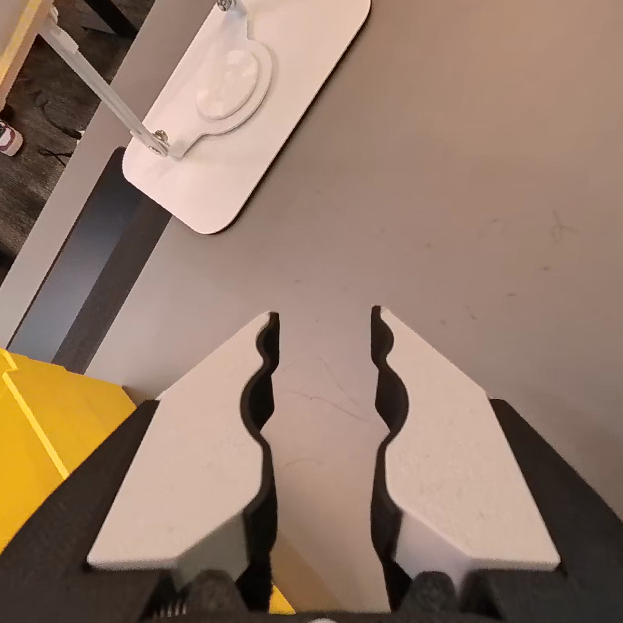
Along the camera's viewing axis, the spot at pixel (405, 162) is 291 mm out.
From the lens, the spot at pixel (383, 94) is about 315 mm away.
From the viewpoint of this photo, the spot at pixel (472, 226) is 258 mm away.
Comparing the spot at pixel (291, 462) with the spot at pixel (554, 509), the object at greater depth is the spot at pixel (291, 462).
